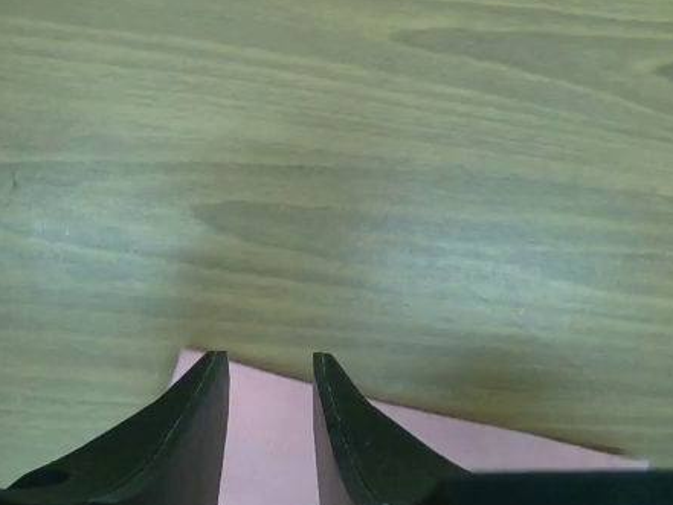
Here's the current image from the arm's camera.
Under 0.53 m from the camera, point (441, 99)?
yes
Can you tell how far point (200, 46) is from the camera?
0.201 m
